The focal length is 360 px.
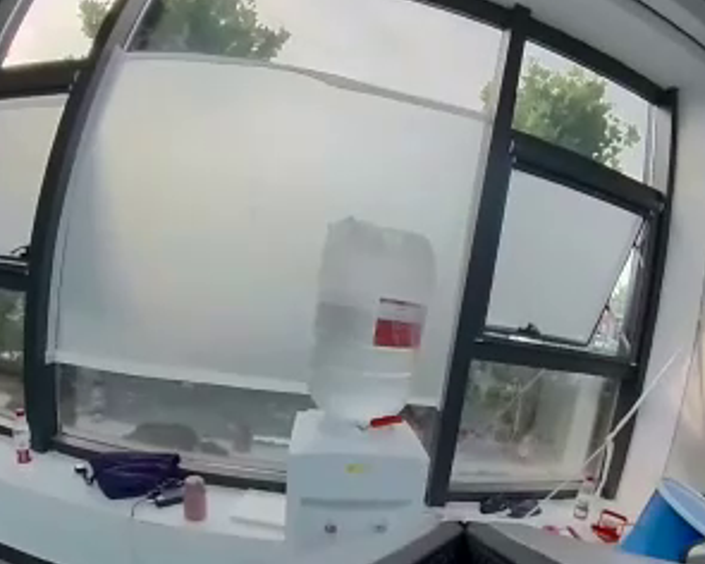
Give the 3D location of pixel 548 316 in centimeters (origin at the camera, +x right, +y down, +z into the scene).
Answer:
(83.8, 13.4, 140.4)

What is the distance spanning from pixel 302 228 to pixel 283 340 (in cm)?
41.9

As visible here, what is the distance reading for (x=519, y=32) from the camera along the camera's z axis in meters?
1.397

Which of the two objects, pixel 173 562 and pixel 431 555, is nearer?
pixel 431 555

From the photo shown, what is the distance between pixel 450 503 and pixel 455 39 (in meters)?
2.011

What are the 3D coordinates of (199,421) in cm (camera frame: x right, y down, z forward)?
(-63.2, 52.7, 141.0)

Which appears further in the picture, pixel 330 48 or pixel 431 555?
pixel 330 48

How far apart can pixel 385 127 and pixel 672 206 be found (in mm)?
1415

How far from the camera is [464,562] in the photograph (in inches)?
3.22

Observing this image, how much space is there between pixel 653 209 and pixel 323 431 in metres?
1.764

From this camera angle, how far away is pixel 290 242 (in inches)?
55.36

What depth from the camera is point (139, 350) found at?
1.399 meters

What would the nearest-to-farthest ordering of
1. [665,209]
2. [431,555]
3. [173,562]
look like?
[431,555] < [173,562] < [665,209]

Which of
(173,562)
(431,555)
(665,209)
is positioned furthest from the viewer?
(665,209)

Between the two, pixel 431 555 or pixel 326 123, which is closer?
pixel 431 555

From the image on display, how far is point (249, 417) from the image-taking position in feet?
4.584

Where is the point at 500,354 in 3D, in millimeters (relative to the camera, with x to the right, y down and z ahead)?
(572, 282, 1314)

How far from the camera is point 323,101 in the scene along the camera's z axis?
144.2cm

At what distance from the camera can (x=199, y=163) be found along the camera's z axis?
1.431 metres

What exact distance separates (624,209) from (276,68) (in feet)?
5.481

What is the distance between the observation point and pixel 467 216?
55.31 inches

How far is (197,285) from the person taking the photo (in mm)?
1405

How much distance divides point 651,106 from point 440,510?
2375 millimetres
